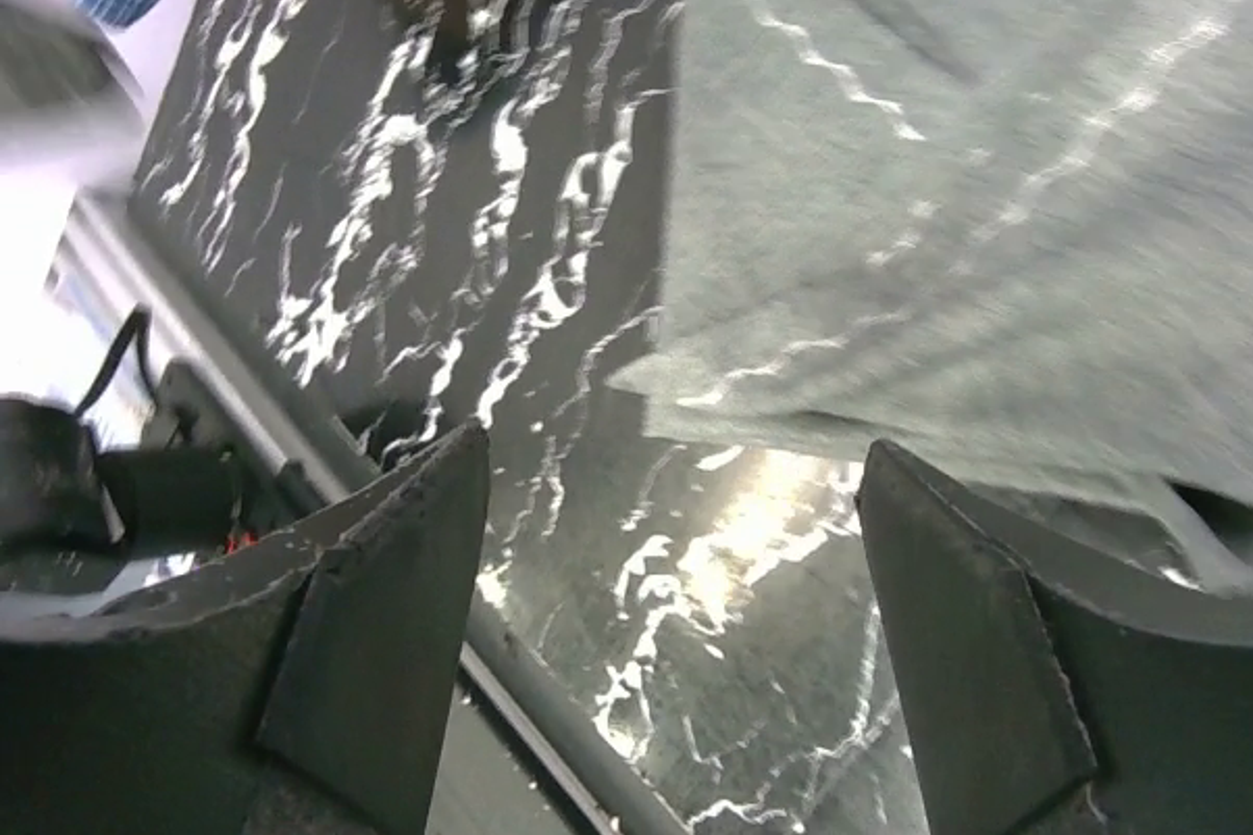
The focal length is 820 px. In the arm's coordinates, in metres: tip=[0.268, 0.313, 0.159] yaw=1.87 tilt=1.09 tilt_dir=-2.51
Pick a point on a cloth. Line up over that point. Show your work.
Cloth: pixel (1002, 200)
Where the gripper would land: (905, 452)
Offset right in the image ≈ 0.039 m
Offset up in the image ≈ 0.075 m
Image right, in the arm's axes = (cos(yaw), sin(yaw)) = (cos(1.87), sin(1.87)) = (-0.295, 0.956)
Image up, in the arm's axes = (-sin(yaw), cos(yaw)) = (-0.956, -0.295)
Move = offset right × image right + offset up × image up = 0.039 × (-0.295, 0.956) + 0.075 × (-0.956, -0.295) = (-0.083, 0.015) m
Target = tip + move = (0.268, 0.313) + (-0.083, 0.015) = (0.185, 0.328) m
Length of the move = √((-0.083)² + 0.015²) = 0.084 m
Already lined up (within 0.02 m)? 0.084 ≥ 0.02, so no
